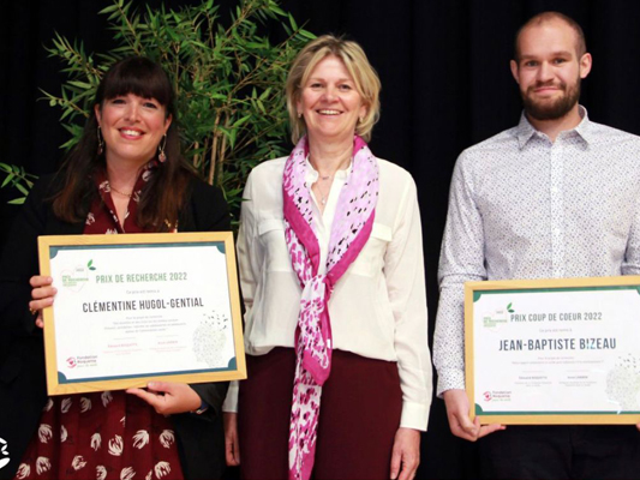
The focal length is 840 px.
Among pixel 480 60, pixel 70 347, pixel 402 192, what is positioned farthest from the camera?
pixel 480 60

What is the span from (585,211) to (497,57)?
1.25 m

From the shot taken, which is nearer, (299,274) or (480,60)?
(299,274)

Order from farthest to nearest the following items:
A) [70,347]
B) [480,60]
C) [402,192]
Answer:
1. [480,60]
2. [402,192]
3. [70,347]

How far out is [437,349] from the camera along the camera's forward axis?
2345mm

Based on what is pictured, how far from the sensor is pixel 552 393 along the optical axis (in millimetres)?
2155

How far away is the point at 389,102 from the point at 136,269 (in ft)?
5.68

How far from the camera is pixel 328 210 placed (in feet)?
7.71

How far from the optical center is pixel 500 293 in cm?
221

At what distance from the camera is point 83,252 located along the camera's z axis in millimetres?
2075

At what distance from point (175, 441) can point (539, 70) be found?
4.71 ft

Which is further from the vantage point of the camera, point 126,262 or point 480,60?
point 480,60

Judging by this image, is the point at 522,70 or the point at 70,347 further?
the point at 522,70

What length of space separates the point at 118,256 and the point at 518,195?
111 centimetres

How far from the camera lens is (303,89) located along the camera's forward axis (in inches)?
95.5

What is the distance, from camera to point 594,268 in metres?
2.30

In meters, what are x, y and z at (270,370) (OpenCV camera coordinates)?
(-0.13, 0.35, 2.27)

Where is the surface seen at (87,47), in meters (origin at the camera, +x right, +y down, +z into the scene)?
(-1.03, -0.86, 3.75)

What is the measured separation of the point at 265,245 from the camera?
236cm

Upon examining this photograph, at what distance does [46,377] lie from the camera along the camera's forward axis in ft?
6.87

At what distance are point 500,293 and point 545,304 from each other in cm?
12

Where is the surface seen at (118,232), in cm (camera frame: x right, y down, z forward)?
(-53, -2, 220)

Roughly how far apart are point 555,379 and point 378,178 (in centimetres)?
73
